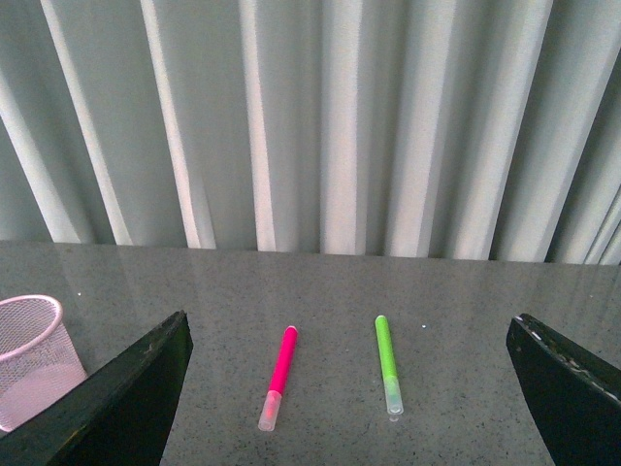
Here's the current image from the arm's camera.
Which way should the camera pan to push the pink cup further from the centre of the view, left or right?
right
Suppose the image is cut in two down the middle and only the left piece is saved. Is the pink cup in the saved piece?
yes
